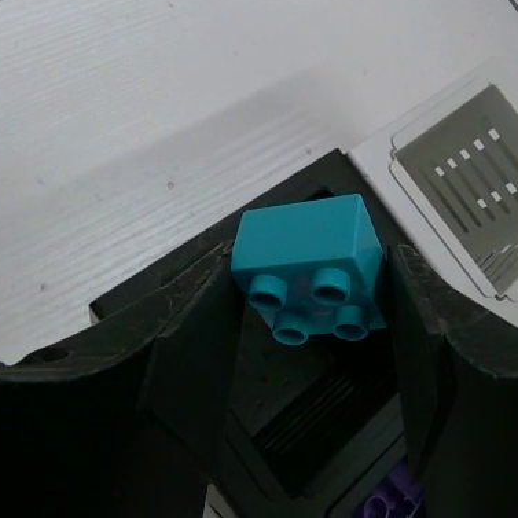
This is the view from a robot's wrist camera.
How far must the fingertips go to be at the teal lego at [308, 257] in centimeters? The gap from the gripper tips to the teal lego at [308, 257] is around 2.4 cm.
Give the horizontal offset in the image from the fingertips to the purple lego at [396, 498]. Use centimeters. To line the gripper up with the purple lego at [396, 498], it needs to move 3.6 cm right.
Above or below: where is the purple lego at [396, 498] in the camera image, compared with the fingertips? In the camera image, the purple lego at [396, 498] is below the fingertips.
